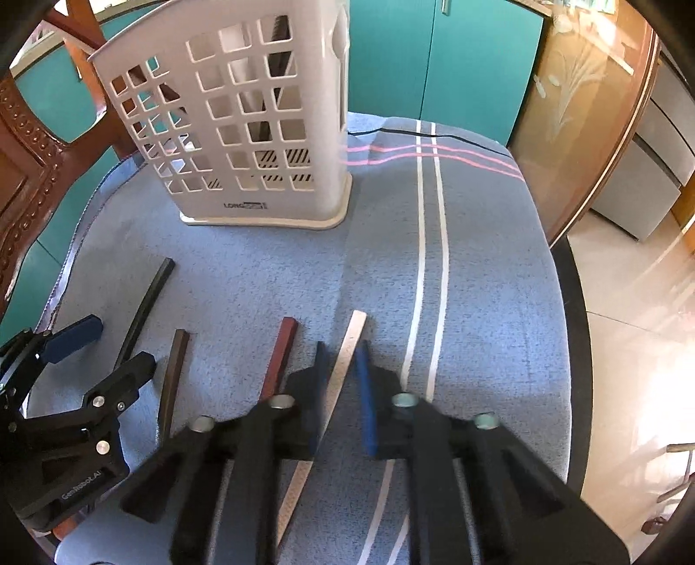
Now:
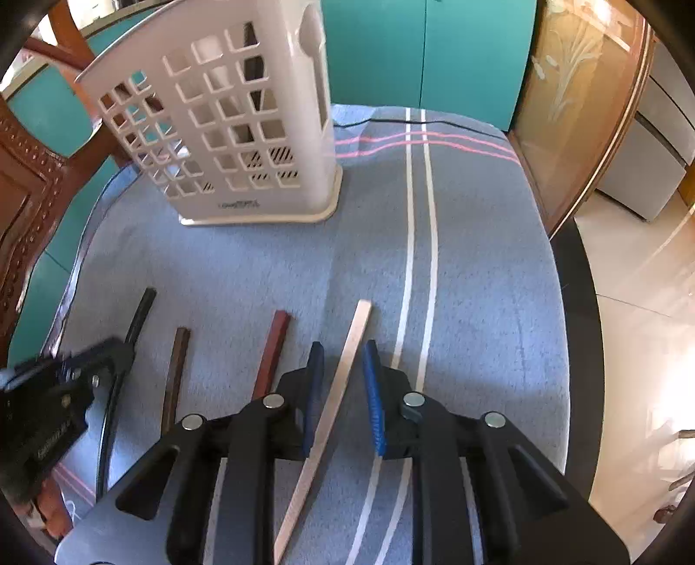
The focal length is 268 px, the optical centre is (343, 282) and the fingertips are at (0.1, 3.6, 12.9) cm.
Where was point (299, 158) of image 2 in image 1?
[316, 162]
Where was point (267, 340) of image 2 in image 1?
[274, 347]
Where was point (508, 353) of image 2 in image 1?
[514, 366]
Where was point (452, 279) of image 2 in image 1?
[462, 292]
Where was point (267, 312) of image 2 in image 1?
[274, 319]
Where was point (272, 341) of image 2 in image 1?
[279, 349]
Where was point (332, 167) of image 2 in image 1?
[343, 174]
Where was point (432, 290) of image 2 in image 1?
[443, 302]
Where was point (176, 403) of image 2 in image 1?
[173, 407]
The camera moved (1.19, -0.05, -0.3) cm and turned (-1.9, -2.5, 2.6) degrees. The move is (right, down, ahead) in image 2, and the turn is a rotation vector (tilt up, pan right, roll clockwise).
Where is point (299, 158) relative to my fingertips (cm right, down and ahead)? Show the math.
In image 1: (316, 162)
Lens distortion: small
Without the rotation = (316, 162) rotated by (1.9, 2.5, -2.6) degrees = (322, 153)
Disparity in x = 322 - 299 = 23 px
Pixels from centre = 322 - 343 = -21 px
Depth = (focal length · move right - pixels from centre · move ahead) / disparity = (268 · 1.19 - (-21) · (-0.3)) / 23 = (318.92 - 6.3) / 23 = 312.62 / 23 = 13.6 cm
Right of the camera ≈ -2.4 cm
Down from the camera ≈ -6.8 cm
Offset = (right, down, depth) - fingertips = (-2.4, -6.8, 13.6) - (0.1, 3.6, 12.9) = (-2.5, -10.4, 0.7) cm
Would the fingertips close on that exact spot? no
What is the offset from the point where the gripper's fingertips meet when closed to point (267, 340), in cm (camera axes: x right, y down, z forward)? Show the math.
In image 1: (274, 347)
Lens distortion: small
Without the rotation = (274, 347) rotated by (1.9, 2.5, -2.6) degrees = (290, 340)
Disparity in x = 290 - 267 = 23 px
Pixels from centre = 290 - 343 = -53 px
Depth = (focal length · move right - pixels from centre · move ahead) / disparity = (268 · 1.19 - (-53) · (-0.3)) / 23 = (318.92 - 15.9) / 23 = 303.02 / 23 = 13.2 cm
Right of the camera ≈ -4.0 cm
Down from the camera ≈ 3.0 cm
Offset = (right, down, depth) - fingertips = (-4.0, 3.0, 13.2) - (0.1, 3.6, 12.9) = (-4.1, -0.6, 0.3) cm
Would the fingertips close on that exact spot? maybe
